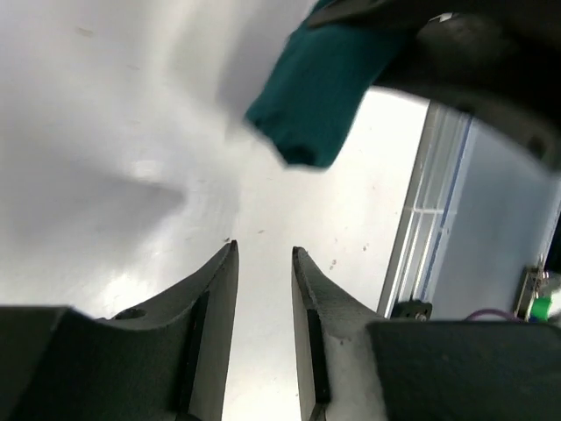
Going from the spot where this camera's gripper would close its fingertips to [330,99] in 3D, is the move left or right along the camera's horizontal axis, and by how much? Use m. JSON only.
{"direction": "right", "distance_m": 0.027}

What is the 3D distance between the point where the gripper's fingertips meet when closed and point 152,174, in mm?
75

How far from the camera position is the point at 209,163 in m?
0.194

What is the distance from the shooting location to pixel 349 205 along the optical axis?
0.917 ft

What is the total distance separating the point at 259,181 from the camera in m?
0.219

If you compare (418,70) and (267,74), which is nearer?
(418,70)

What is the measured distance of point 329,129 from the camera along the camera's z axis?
144 mm

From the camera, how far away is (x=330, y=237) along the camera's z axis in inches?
10.75

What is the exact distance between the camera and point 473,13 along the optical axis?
0.346 feet

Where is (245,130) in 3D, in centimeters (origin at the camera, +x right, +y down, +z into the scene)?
(-2.0, -4.9, 20.4)

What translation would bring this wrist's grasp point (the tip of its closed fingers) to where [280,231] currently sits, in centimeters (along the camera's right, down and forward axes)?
(0.7, -0.4, 9.0)

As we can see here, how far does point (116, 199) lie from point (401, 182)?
24.8cm

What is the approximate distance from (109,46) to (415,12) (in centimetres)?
12.8

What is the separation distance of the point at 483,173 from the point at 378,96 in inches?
9.32

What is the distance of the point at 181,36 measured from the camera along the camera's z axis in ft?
0.555

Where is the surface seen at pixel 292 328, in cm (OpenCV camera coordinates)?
(1.0, 9.1, 27.0)

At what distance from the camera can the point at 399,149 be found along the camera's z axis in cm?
30.6

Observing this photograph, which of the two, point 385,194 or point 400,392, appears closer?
point 400,392

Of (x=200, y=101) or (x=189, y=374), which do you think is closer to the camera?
(x=189, y=374)

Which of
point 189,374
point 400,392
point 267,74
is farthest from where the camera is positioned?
point 267,74

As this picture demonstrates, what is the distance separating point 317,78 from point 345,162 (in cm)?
13.5

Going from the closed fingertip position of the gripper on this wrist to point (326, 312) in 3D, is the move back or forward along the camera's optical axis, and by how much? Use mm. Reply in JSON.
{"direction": "back", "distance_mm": 71}

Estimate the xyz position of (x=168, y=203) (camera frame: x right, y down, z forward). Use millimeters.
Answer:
(-60, -5, 185)

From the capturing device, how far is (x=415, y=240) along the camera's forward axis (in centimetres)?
35.6

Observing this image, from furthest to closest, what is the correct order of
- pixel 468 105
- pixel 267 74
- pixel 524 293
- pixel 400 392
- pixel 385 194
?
pixel 524 293, pixel 385 194, pixel 267 74, pixel 468 105, pixel 400 392

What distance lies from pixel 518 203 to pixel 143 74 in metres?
0.577

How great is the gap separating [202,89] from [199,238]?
0.083 m
